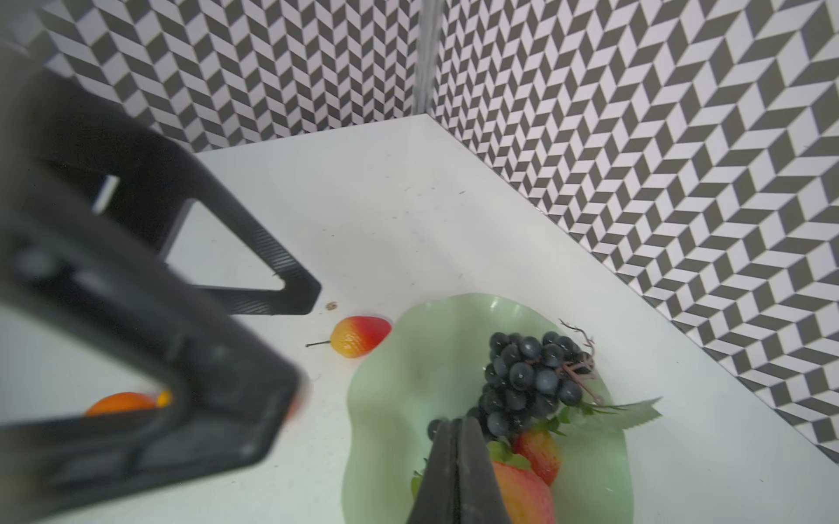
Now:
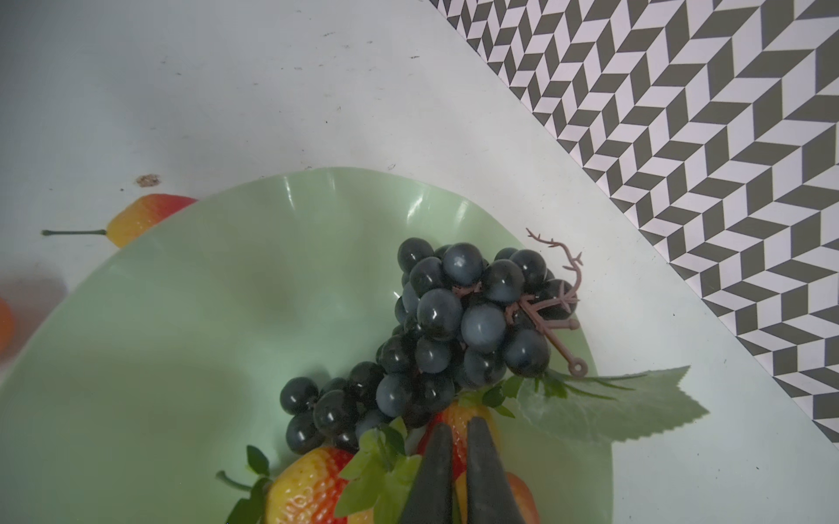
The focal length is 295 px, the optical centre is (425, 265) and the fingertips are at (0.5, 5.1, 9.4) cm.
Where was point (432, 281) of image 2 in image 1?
[515, 358]
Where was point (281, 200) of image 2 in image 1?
[425, 316]
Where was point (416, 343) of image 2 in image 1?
[504, 392]
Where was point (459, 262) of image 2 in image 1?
[528, 346]
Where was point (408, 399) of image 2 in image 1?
[507, 424]
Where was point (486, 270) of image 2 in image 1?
[542, 350]
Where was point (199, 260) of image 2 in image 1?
[384, 355]
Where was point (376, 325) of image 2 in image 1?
[473, 383]
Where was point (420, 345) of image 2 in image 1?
[507, 394]
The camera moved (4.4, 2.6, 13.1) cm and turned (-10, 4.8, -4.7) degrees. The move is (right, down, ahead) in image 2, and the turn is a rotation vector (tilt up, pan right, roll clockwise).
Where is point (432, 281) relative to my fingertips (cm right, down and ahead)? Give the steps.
In image 1: (515, 358)
Lens distortion: small
Corrected for the turn = (515, 358) rotated by (10, -4.8, 4.7) degrees = (480, 308)
Disparity in x = 480 − 432 = 48 px
Pixels from centre = 480 − 425 = 55 px
Depth = (focal length × move right − pixels from centre × move ahead) ÷ disparity = (295 × 4.4 − 55 × 13.1) ÷ 48 = (1298 − 720.5) ÷ 48 = 577.5 ÷ 48 = 12.0 cm
Right of the camera = (x − centre x) × depth ÷ focal length = (432 − 425) × 12.0 ÷ 295 = 0.3 cm
Down from the camera = (y − centre y) × depth ÷ focal length = (281 − 265) × 12.0 ÷ 295 = 0.7 cm
From the fingertips = (right, down, depth) − fingertips = (0.3, 0.7, 12.0) − (0.5, 5.1, 9.4) = (-0.2, -4.4, 2.6) cm
Is that point where the fingertips would close? no
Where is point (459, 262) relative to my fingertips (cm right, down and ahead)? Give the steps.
In image 1: (528, 346)
Lens distortion: small, but non-square pixels can throw off triangulation
Depth by eye ≈ 11.8 cm
Right of the camera = (x − centre x) × depth ÷ focal length = (459 − 425) × 11.8 ÷ 295 = 1.4 cm
Down from the camera = (y − centre y) × depth ÷ focal length = (262 − 265) × 11.8 ÷ 295 = -0.1 cm
From the fingertips = (right, down, depth) − fingertips = (1.4, -0.1, 11.8) − (0.5, 5.1, 9.4) = (0.9, -5.2, 2.4) cm
Is that point where the fingertips would close? no
